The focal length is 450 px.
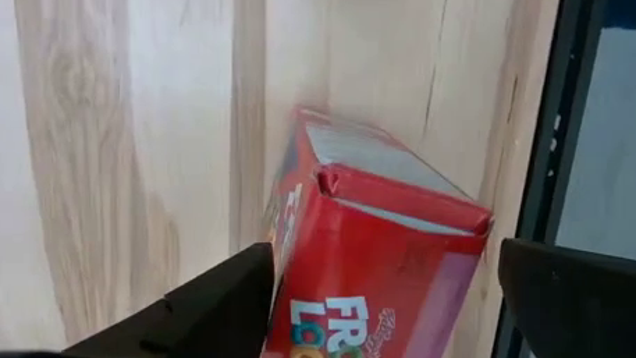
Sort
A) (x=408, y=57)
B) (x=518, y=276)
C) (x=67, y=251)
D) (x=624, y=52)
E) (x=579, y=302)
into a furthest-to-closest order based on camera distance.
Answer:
(x=624, y=52), (x=67, y=251), (x=408, y=57), (x=518, y=276), (x=579, y=302)

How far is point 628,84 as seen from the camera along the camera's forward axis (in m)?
0.610

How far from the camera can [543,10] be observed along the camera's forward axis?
0.194 metres

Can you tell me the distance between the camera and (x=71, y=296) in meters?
0.229

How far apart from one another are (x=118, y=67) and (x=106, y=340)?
0.541 ft

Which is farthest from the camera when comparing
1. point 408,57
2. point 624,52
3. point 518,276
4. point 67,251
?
point 624,52

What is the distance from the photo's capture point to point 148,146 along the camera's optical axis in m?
0.210

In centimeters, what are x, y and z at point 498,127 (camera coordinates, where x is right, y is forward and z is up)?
(8.5, 20.8, 2.4)

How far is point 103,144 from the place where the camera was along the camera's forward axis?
210mm

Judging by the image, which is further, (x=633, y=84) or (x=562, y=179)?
(x=633, y=84)

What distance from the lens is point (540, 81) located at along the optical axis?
0.202 meters

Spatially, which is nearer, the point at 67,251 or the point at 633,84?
the point at 67,251

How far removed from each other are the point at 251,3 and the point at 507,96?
0.400ft

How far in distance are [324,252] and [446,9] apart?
5.76 inches

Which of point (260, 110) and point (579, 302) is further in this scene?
point (260, 110)

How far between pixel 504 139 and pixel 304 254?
0.499 feet

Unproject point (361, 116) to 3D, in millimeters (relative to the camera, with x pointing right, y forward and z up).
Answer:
(20, 208, 29)

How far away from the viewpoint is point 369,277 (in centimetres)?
9.3

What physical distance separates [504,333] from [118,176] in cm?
21.3

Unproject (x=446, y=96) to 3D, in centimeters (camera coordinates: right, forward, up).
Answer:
(5.9, 20.4, 3.8)

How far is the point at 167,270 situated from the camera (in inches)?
8.93

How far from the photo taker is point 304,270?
0.306ft

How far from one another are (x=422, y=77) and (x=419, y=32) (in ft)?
0.063
